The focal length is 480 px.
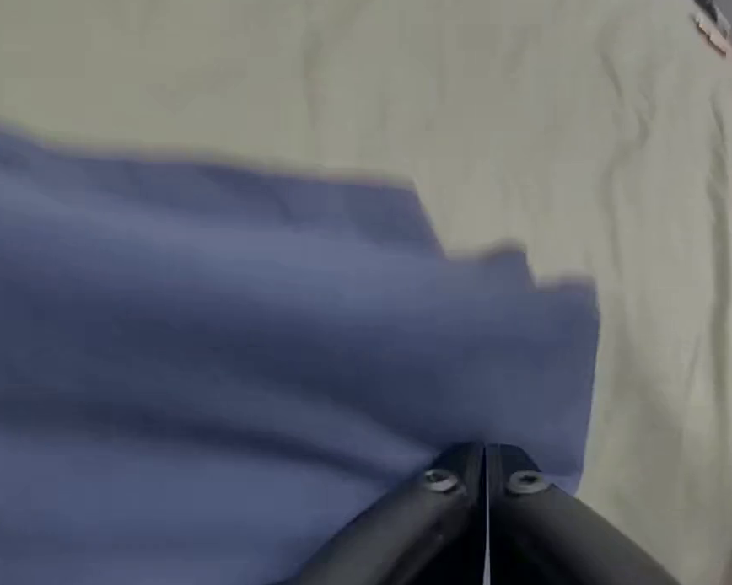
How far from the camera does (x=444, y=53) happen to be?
0.769 feet

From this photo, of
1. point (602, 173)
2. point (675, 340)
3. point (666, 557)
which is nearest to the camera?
point (666, 557)

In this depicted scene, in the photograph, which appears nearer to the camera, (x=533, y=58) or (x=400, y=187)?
(x=400, y=187)

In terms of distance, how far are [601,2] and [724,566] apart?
0.541m

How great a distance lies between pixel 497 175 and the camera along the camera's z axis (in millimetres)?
213

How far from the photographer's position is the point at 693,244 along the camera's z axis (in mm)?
263

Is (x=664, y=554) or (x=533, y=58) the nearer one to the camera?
(x=664, y=554)

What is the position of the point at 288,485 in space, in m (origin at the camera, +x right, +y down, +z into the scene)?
(-0.022, 0.051, 0.122)

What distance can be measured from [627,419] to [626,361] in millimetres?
29

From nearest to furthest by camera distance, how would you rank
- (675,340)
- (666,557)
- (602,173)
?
(666,557), (675,340), (602,173)

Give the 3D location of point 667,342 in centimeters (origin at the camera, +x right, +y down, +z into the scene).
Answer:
(15.5, 3.0, 21.5)

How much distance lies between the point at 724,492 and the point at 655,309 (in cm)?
11.0

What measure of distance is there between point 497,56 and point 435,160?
4.43 inches

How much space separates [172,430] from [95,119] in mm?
103

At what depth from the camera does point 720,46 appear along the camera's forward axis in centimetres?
65.9

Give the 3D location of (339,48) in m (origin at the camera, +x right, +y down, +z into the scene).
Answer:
(-0.017, -0.110, 0.202)

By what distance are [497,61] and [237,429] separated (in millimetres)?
242

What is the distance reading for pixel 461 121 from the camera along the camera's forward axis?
21.7cm

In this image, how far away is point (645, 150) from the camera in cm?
28.8

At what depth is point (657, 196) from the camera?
0.268 m

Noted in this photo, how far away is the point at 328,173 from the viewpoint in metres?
0.175

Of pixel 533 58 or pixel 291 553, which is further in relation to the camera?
pixel 533 58

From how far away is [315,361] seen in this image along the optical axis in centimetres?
12.1
